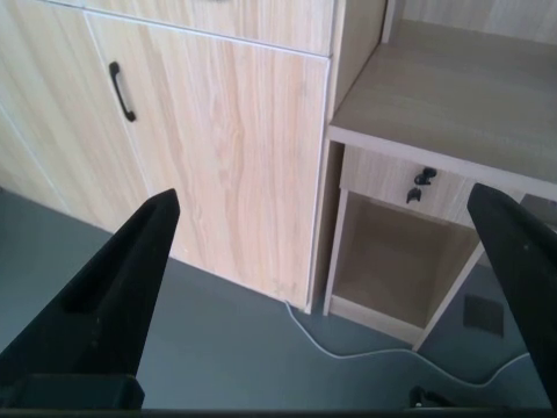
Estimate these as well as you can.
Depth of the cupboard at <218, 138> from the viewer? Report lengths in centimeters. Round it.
74 cm
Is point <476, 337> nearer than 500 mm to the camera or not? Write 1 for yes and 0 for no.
0
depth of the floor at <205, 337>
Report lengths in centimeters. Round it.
109 cm
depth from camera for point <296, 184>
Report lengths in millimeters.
741 mm
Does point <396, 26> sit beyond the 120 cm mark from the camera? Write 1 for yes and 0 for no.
0
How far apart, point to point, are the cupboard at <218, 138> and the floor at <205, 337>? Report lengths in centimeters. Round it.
62 cm
